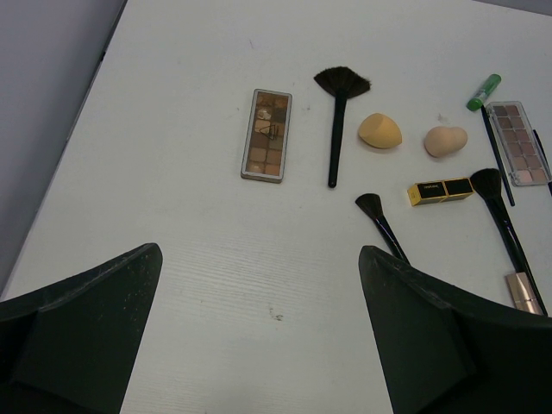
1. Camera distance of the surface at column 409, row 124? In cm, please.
45.7 cm
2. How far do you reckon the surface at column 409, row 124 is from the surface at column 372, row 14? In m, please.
0.203 m
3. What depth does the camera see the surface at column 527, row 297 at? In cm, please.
37.7 cm
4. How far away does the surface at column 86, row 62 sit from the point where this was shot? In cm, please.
45.7 cm
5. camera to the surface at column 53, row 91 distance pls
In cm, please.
41.9 cm
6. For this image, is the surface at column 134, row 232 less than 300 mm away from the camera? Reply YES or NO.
NO
